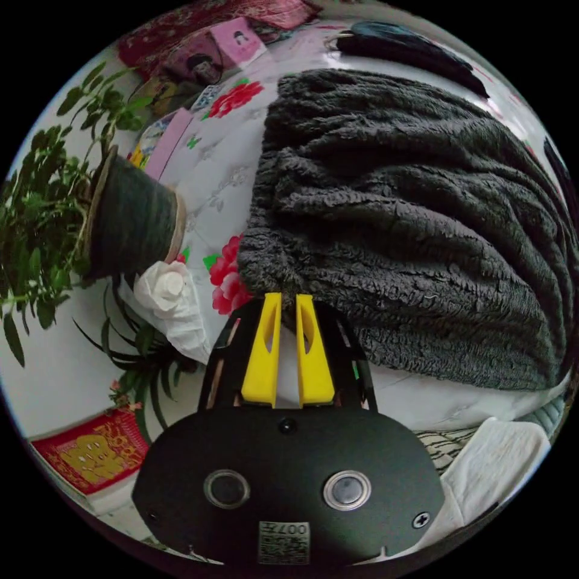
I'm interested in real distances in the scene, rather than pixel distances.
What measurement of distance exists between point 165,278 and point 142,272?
5.3 cm

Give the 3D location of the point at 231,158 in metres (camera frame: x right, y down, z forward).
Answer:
(-0.087, -0.199, 0.190)

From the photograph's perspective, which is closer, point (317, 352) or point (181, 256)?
point (317, 352)

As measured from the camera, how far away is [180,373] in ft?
1.90

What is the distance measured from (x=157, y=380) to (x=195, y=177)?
717mm

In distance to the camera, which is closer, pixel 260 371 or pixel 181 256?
pixel 260 371

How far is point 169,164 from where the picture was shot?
24.5cm

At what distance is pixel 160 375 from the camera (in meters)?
0.55

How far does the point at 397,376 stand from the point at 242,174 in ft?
1.00

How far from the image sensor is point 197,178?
215 mm

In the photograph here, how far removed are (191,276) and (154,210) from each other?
0.11m

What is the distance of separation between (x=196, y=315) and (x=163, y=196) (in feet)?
0.60

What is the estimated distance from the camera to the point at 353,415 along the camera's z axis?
48 mm

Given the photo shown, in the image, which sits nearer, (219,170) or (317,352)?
(317,352)

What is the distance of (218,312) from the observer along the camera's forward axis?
0.21 m

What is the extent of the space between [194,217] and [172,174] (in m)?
0.16

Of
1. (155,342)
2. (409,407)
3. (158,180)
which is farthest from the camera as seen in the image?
(155,342)

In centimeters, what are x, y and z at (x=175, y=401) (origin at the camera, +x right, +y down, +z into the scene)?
(-56.1, 51.9, 60.5)

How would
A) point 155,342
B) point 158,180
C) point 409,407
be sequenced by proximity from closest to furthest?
point 409,407, point 158,180, point 155,342

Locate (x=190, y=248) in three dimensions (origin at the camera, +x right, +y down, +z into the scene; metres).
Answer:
(-0.155, -0.071, 0.228)

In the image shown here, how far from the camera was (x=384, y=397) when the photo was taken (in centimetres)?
15.0

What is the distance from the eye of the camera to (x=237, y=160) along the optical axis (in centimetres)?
18.7

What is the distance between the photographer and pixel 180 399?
1.994ft
